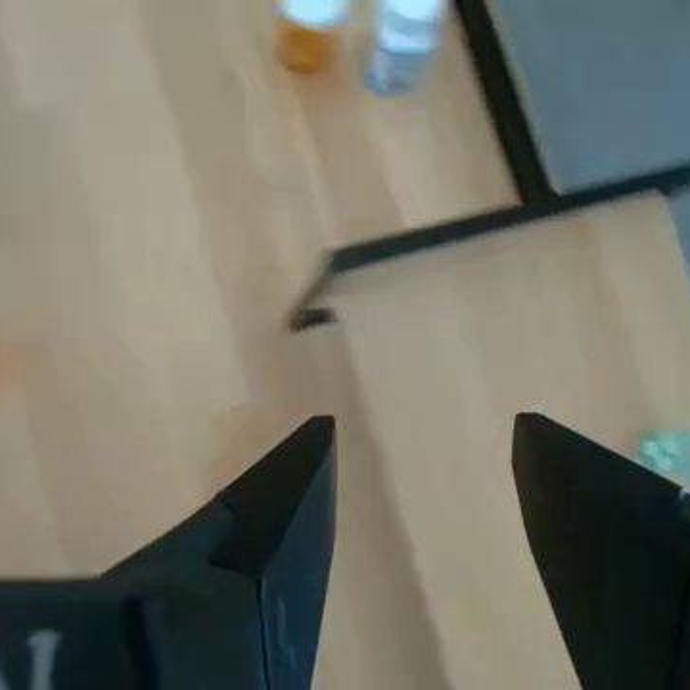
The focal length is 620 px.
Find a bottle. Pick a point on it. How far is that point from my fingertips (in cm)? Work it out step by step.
Where the fingertips would meet: at (424, 447), depth ≈ 10.9 cm
Bottle: at (298, 58), depth ≈ 44.7 cm
Forward = object depth − fingertip depth = 44.7 − 10.9 = 33.8 cm
Right of the fingertips ≈ -5.9 cm
Down from the fingertips ≈ -22.4 cm
Distance = √(forward² + right² + down²) = √(33.8² + (-5.9)² + (-22.4)²) = 41.0 cm
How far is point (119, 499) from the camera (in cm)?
39.9
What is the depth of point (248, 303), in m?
0.432
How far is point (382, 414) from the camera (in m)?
0.290
